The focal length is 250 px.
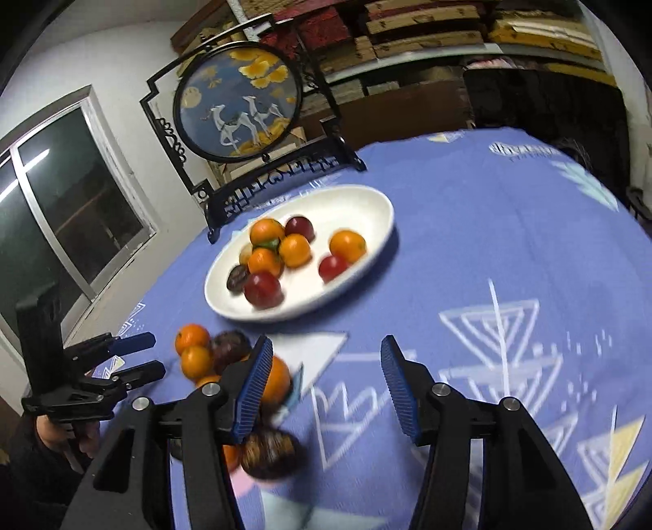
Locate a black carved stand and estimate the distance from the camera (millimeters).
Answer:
[241, 106], 447 millimeters

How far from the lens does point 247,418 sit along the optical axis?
0.249 ft

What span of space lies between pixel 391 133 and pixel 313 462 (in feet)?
4.235

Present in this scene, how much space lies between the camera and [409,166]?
44.1 centimetres

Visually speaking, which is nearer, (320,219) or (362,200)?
(362,200)

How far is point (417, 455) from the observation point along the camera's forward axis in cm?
11.5

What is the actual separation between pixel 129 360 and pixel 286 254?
0.325 metres

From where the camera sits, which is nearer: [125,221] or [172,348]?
[172,348]

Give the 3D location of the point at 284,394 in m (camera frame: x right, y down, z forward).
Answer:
(-0.033, 0.088, 0.173)

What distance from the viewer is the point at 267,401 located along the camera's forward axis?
0.545ft

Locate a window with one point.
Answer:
[61, 196]

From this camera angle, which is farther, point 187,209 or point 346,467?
point 187,209

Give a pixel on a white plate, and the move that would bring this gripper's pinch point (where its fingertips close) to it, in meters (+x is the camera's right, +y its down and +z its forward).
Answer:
[367,212], offset (0.050, -0.122, 0.191)

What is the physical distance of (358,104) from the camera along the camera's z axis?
3.354 ft

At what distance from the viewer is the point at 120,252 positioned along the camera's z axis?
1050mm

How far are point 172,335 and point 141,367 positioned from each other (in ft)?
0.538

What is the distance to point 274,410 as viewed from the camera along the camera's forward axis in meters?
0.177

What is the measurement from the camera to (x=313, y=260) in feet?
0.996

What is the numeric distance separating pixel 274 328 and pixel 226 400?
177mm

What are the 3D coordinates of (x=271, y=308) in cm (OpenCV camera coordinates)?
(-6.0, 3.3, 25.9)
